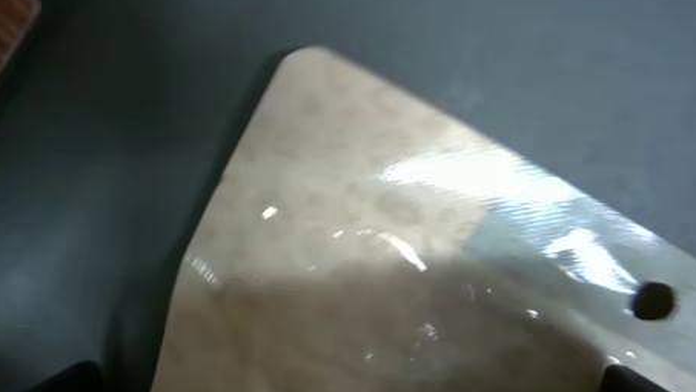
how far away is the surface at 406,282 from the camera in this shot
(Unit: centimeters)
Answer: 9.3 centimetres
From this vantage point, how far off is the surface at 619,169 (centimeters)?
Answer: 9.6 centimetres
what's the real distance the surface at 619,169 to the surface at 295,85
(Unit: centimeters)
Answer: 6.4 centimetres
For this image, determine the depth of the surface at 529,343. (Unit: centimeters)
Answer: 9.2 centimetres
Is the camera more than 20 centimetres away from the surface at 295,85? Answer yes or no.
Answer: no
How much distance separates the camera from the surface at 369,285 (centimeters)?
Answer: 9.3 centimetres
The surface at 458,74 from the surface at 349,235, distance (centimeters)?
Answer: 3.6 centimetres
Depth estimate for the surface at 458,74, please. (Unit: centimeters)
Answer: 9.4 centimetres
